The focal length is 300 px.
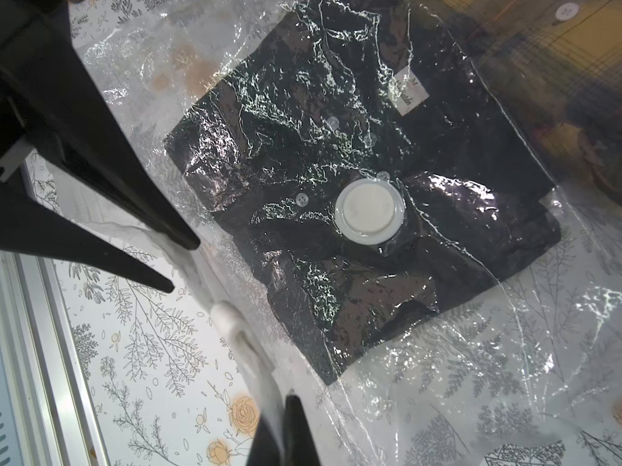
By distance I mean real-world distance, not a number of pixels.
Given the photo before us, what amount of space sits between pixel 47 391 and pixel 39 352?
4.0 cm

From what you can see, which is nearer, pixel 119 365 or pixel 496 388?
pixel 496 388

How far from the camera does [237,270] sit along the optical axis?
279 millimetres

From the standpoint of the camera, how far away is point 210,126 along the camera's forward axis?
290 millimetres

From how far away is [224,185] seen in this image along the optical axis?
28.3 cm

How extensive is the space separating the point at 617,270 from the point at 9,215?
0.354 m

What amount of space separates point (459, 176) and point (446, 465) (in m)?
0.205

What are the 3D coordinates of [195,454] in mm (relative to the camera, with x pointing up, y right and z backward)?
(-183, -103, -251)

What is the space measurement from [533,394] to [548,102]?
19.9 cm

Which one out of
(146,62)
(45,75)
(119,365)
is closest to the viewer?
(45,75)

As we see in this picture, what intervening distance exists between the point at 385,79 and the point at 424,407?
25.1cm

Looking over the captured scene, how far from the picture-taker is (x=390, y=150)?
26.6 cm

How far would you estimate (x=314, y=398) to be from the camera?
0.251m

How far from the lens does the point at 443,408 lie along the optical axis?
0.789ft

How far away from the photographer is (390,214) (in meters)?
0.250

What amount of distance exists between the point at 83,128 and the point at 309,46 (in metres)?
0.248

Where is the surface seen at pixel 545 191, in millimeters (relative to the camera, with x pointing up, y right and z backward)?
(28, 174, -250)

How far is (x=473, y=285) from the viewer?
240 millimetres

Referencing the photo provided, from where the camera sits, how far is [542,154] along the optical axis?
25.4cm

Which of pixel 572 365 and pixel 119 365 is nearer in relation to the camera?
pixel 572 365

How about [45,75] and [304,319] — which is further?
[304,319]

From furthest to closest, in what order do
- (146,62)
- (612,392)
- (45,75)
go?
(146,62) > (612,392) > (45,75)

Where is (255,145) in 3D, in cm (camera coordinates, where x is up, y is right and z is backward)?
(7.6, -5.3, -28.0)
